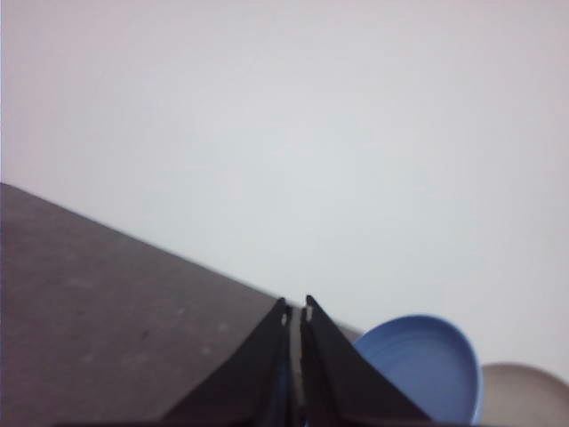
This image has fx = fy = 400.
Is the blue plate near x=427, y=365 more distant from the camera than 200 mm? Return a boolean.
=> True
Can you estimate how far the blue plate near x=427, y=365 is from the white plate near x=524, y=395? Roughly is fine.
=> 131 mm
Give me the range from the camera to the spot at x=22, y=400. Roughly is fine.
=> 323 mm
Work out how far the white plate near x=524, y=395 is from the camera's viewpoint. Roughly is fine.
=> 437 mm
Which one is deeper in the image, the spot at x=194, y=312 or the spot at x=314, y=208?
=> The spot at x=314, y=208
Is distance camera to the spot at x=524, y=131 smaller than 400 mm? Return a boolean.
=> False
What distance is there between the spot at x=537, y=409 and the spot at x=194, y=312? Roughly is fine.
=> 443 mm
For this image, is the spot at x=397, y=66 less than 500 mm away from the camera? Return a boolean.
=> False
